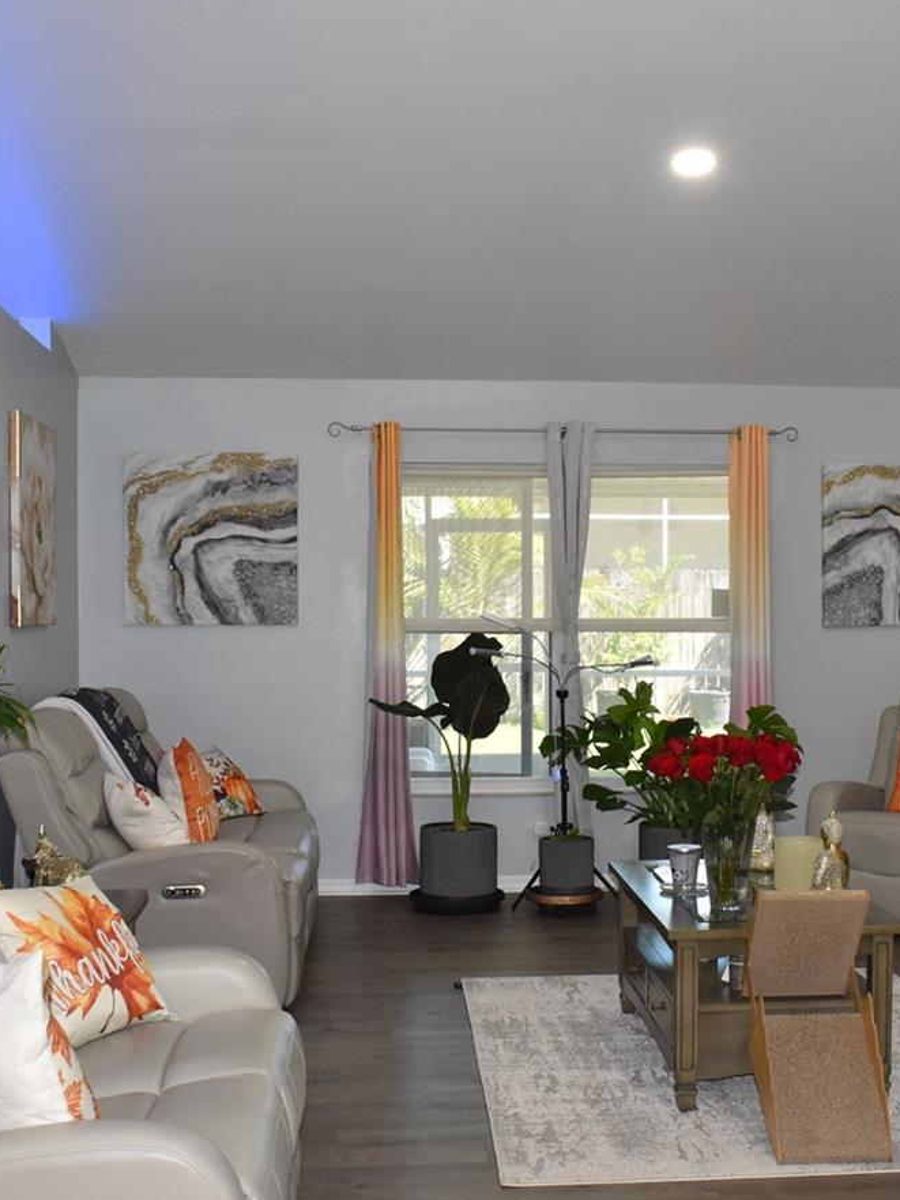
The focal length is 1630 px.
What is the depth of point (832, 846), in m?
4.974
